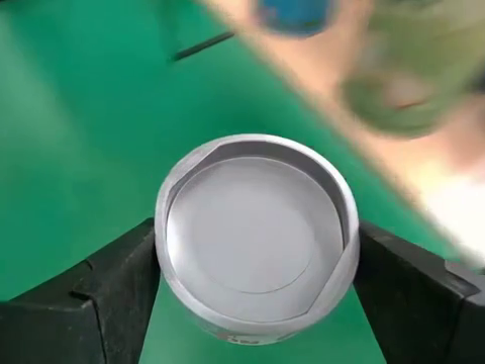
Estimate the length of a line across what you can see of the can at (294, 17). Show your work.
Physical span ~ 5.3 cm
Edge pixels: (260, 17), (328, 17)
Span in the image = 328 - 260 = 68 px
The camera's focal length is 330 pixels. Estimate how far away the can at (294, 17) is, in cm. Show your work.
Distance from the camera = focal length * physical span / span in the image = 330 * 5.3 / 68 = 25.7 cm
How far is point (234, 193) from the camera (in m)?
0.108
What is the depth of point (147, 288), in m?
0.089
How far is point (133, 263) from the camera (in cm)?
8.0
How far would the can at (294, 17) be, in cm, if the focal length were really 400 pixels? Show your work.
Distance from the camera = focal length * physical span / span in the image = 400 * 5.3 / 68 = 31.2 cm
